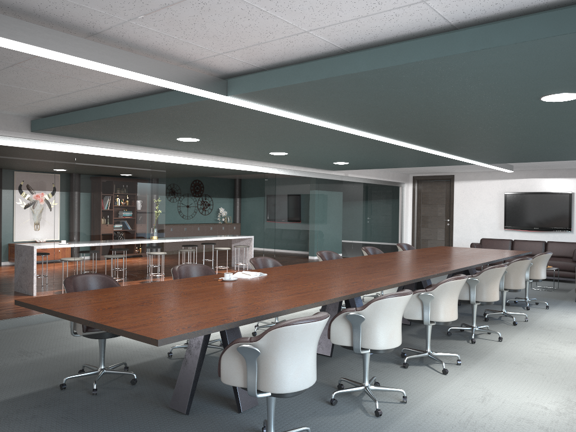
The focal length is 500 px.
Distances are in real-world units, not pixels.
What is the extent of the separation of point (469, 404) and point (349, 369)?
990mm

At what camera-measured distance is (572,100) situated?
11.0ft

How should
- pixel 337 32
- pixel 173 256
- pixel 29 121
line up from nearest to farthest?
pixel 337 32
pixel 29 121
pixel 173 256

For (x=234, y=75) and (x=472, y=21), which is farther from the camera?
(x=234, y=75)

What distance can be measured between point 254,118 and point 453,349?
9.10ft

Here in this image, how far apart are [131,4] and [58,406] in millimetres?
2461

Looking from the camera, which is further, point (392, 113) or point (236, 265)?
point (236, 265)

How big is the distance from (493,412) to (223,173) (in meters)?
8.42

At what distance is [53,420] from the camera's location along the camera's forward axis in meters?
2.95

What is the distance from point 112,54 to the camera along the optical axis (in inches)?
107

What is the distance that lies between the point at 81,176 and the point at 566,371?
206 inches

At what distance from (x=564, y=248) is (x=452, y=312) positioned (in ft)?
22.6

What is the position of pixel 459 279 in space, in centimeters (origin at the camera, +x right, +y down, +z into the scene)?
(134, 50, 390)

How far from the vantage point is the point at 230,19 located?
244 cm

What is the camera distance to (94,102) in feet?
14.5

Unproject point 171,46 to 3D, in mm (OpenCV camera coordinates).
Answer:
(-668, -971, 2856)

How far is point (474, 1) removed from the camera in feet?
7.17

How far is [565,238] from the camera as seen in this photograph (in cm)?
1028

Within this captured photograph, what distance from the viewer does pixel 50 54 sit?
8.08 ft

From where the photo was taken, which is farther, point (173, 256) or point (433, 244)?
point (173, 256)

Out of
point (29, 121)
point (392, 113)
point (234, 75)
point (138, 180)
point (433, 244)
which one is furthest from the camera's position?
point (433, 244)

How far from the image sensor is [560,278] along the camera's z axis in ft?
30.2

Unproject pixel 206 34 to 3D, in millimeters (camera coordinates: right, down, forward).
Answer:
(-432, -964, 2652)
